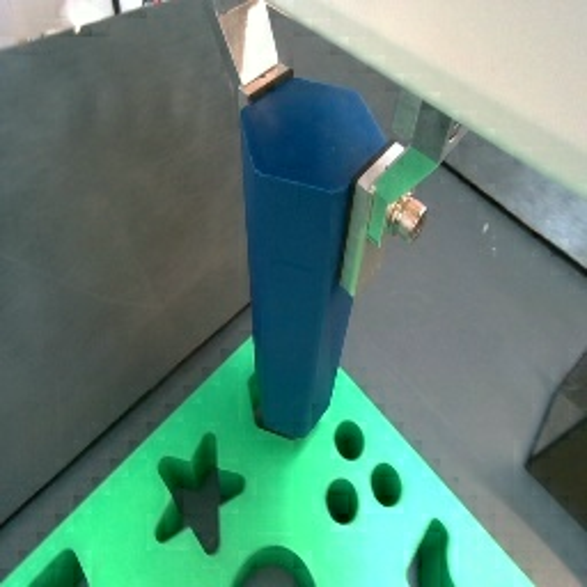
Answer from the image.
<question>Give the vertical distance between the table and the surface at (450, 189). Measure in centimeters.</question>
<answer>0.0 cm.</answer>
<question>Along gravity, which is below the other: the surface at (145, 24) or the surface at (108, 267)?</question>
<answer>The surface at (108, 267).</answer>
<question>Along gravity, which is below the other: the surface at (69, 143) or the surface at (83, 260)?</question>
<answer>The surface at (83, 260).</answer>
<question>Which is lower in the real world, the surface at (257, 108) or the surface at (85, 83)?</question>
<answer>The surface at (85, 83).</answer>
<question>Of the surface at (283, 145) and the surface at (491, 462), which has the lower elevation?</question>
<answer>The surface at (491, 462).</answer>
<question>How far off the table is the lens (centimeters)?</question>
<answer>29.2 cm.</answer>
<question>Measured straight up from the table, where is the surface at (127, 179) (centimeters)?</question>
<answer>10.5 cm.</answer>
